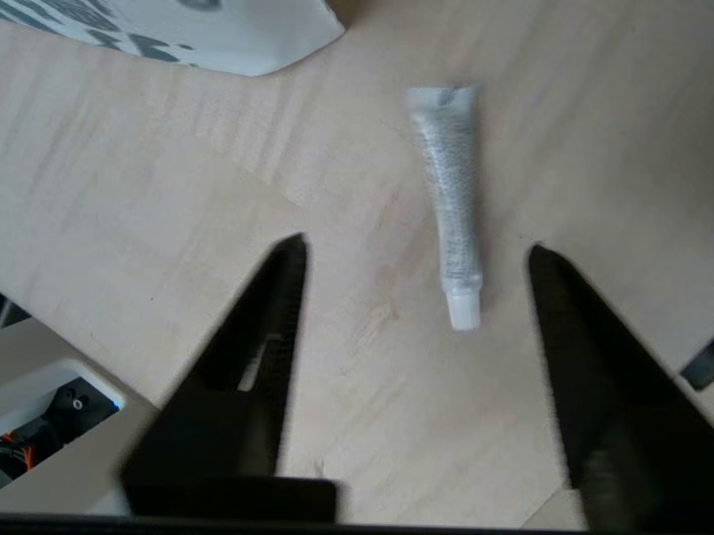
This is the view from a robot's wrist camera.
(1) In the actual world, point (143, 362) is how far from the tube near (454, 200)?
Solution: 144 millimeters.
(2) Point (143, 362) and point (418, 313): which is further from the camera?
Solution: Point (143, 362).
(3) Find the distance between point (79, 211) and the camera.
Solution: 192 millimeters.
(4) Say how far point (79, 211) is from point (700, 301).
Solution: 219 millimeters.
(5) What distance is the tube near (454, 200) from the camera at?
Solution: 148 millimeters.
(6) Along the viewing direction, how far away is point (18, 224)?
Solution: 203 millimeters.
